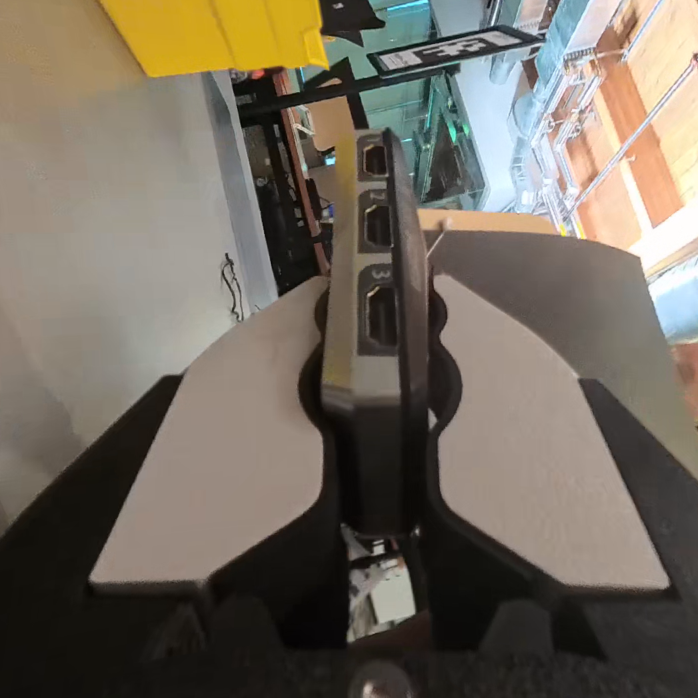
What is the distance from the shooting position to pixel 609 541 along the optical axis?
0.217 feet

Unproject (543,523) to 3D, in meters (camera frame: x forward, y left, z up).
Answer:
(0.069, -0.025, -0.022)

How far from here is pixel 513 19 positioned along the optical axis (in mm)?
4573

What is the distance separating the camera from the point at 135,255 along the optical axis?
23.2 centimetres

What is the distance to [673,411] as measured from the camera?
0.606 m

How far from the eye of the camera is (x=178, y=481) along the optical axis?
0.253ft

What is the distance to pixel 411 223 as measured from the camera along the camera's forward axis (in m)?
0.115

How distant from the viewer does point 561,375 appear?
0.093 metres

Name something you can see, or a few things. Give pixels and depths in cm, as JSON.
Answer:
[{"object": "switch", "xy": [372, 309], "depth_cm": 9.6}]

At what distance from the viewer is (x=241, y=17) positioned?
271mm

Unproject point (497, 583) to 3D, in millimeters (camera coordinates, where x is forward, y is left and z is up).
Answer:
(67, -19, -29)

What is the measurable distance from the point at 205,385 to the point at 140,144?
0.225 meters
